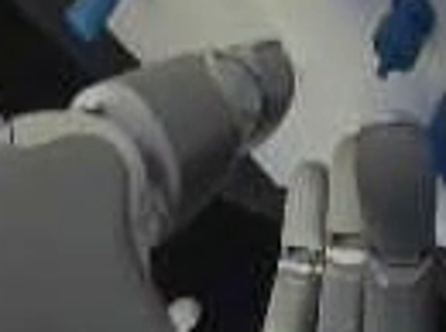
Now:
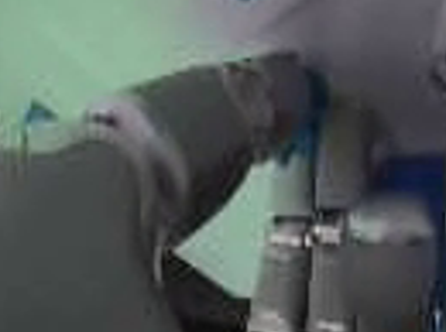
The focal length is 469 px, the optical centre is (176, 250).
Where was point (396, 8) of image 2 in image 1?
out of view
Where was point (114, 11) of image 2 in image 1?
out of view
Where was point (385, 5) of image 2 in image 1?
out of view
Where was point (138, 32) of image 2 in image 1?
out of view
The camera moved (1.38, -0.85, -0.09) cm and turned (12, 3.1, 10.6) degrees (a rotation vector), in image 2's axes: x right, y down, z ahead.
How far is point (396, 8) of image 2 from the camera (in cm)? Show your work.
In image 1: out of view, so can't triangulate
Depth by eye ≈ 8.5 cm
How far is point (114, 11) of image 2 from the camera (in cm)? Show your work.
In image 1: out of view, so can't triangulate
Depth by eye ≈ 12.8 cm
